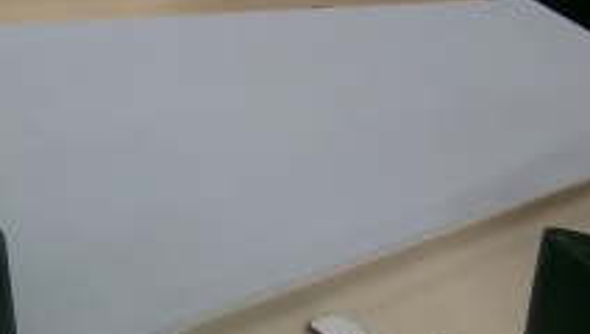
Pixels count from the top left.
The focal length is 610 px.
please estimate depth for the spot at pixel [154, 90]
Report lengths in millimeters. 332 mm
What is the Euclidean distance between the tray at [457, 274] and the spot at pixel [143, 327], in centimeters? 14.6 cm
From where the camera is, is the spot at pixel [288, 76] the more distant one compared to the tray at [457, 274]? Yes
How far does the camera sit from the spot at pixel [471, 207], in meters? 0.331 m
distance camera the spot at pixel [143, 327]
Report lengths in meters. 0.207 m
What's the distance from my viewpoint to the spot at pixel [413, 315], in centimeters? 24.9 cm
